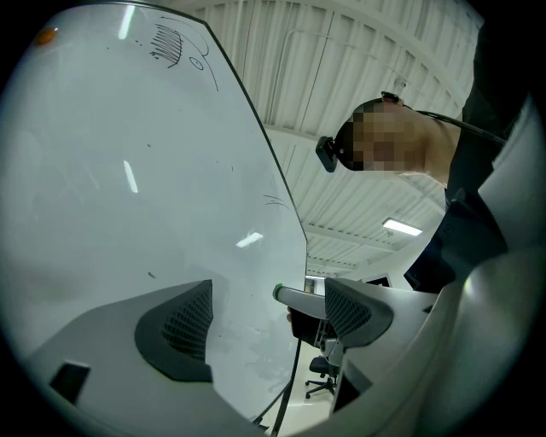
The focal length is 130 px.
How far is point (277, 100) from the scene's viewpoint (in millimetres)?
1110

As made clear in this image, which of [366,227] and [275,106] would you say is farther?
[366,227]

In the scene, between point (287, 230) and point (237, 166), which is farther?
point (287, 230)

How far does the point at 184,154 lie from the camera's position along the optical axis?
0.138 metres

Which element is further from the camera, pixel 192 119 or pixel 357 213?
pixel 357 213

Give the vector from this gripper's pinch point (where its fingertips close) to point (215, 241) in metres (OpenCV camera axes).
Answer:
(-0.093, -0.019, 0.069)

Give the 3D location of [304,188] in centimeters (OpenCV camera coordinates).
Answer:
(52.6, -49.9, 204.8)

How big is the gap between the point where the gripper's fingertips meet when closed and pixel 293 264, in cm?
47.5

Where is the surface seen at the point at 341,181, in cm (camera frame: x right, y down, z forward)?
(105.9, -57.4, 180.7)

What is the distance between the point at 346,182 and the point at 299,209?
1.015m

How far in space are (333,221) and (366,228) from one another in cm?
86.1

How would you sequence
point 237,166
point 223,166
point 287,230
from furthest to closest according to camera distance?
point 287,230, point 237,166, point 223,166

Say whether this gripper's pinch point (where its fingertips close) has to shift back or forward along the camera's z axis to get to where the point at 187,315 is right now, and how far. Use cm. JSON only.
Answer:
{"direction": "back", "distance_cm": 6.0}

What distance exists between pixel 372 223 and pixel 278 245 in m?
2.908

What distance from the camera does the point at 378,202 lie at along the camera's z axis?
1945 mm

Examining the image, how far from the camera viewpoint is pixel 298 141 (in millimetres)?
1339

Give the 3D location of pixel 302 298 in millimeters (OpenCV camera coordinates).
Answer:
(42, 113, 163)

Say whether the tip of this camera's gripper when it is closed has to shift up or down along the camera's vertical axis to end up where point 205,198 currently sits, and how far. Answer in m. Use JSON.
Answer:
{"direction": "up", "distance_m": 0.082}

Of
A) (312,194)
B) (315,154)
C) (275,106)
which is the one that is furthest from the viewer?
(312,194)

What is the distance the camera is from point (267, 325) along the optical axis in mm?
286

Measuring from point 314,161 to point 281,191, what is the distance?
144.4 cm

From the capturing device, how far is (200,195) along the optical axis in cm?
16.2

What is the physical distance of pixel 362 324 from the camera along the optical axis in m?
0.043

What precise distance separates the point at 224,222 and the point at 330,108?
1.671 metres

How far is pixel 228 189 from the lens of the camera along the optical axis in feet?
0.709

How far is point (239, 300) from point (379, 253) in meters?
4.658

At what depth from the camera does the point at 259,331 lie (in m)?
0.248
